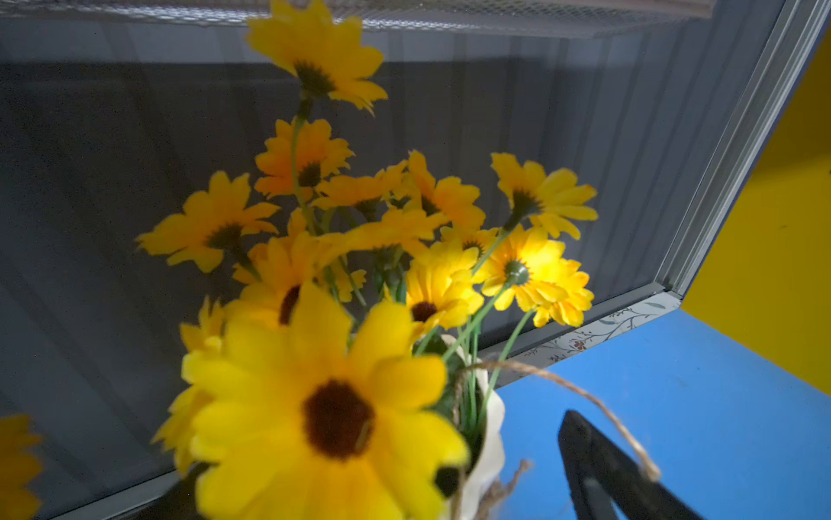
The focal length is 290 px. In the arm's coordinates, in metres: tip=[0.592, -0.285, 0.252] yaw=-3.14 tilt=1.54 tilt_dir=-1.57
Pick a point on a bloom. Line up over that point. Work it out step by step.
Bloom: at (281, 425)
Spot straight below the gripper: below the image
Gap right in the image ≈ -0.025 m
Gap up in the image ≈ -0.025 m, after correcting for the viewing angle (in raw pixels, the point is above the landing spot)
Image right, in the arm's axes = (cos(yaw), sin(yaw)) = (cos(-3.14), sin(-3.14)) = (-1.000, -0.002)
Image up, in the arm's axes = (-sin(yaw), cos(yaw)) = (0.002, -1.000)
Move = gap right × image right + gap up × image up = -0.025 × (-1.000, -0.002) + (-0.025) × (0.002, -1.000) = (0.025, 0.025) m
Goal = tip + move = (0.592, -0.285) + (0.025, 0.025) = (0.617, -0.260) m
Length of the move = √(0.025² + 0.025²) = 0.035 m
Lined up before the move (within 0.02 m)? 0.035 ≥ 0.02, so no
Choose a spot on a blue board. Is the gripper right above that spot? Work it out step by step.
Blue board: at (731, 425)
Spot straight below the gripper: below the image
Gap right in the image ≈ 0.194 m
Gap up in the image ≈ 0.052 m
Image right, in the arm's axes = (cos(yaw), sin(yaw)) = (cos(-3.14), sin(-3.14)) = (-1.000, -0.002)
Image up, in the arm's axes = (-sin(yaw), cos(yaw)) = (0.002, -1.000)
Move = gap right × image right + gap up × image up = 0.194 × (-1.000, -0.002) + 0.052 × (0.002, -1.000) = (-0.194, -0.052) m
Goal = tip + move = (0.592, -0.285) + (-0.194, -0.052) = (0.398, -0.337) m
Length of the move = √((-0.194)² + (-0.052)²) = 0.201 m
Lined up (within 0.02 m)? 0.201 ≥ 0.02, so no
